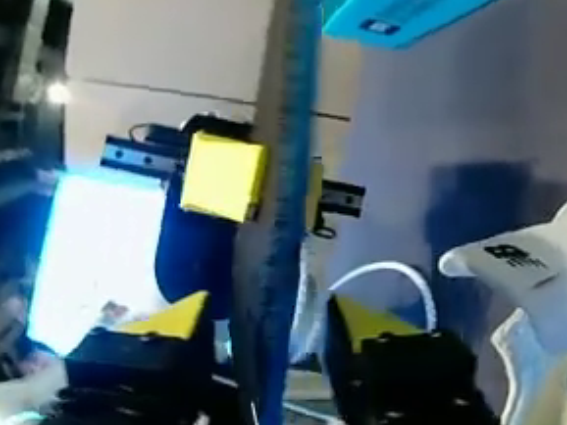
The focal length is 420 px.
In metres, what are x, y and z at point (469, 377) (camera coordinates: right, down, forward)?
(0.040, 0.037, 0.078)

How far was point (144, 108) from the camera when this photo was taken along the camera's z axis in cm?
182.2

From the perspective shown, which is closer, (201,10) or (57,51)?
(201,10)

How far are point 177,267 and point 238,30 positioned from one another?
66.46 inches

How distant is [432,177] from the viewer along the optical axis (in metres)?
0.517

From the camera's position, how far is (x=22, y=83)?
5248 millimetres

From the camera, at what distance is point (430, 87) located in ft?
1.747

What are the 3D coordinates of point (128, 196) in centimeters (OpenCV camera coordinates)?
(-72.6, -5.9, 184.8)

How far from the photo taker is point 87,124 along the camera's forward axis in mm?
1845

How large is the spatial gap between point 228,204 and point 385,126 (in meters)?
0.627

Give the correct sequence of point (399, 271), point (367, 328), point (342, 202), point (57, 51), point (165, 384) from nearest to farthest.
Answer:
point (165, 384) < point (367, 328) < point (342, 202) < point (399, 271) < point (57, 51)

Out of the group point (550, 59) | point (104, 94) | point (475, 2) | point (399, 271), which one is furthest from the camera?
point (104, 94)

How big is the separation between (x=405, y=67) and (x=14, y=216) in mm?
6878

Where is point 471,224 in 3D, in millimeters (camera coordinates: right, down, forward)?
(204, 18, 417)

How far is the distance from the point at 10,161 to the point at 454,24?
6.701 meters

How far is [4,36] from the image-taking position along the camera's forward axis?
453.8 centimetres

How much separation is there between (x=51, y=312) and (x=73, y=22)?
137.1 cm

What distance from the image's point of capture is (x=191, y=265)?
219 mm

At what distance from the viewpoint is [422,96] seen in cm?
55.8

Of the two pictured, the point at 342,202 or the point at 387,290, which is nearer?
the point at 342,202

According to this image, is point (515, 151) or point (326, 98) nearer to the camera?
point (515, 151)

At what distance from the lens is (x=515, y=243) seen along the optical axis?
144 mm

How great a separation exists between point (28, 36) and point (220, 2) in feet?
17.091
